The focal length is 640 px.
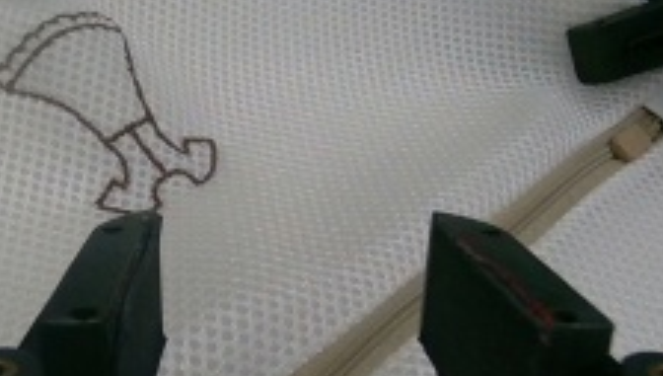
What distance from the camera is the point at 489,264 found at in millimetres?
89

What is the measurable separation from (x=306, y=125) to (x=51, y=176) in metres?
0.093

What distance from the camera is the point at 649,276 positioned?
0.237 m

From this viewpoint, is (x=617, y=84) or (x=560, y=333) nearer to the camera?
(x=560, y=333)

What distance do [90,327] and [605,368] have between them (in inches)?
2.31

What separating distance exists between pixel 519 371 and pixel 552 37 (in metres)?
0.238

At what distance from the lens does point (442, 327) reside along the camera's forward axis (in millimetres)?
99

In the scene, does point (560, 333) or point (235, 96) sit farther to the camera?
point (235, 96)

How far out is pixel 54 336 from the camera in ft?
0.227

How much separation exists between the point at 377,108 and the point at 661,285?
0.116 metres

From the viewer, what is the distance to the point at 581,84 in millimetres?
288

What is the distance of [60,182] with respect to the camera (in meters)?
0.198

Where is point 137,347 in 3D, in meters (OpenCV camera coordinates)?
(-0.026, 0.021, 0.082)

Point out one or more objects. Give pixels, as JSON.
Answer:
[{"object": "zipper", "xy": [377, 347]}]

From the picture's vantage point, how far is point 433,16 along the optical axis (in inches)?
11.13

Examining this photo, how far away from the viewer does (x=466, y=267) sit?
92mm

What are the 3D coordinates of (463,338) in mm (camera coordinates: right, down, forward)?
(18, 21, 93)

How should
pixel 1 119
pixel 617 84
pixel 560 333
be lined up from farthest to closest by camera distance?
1. pixel 617 84
2. pixel 1 119
3. pixel 560 333
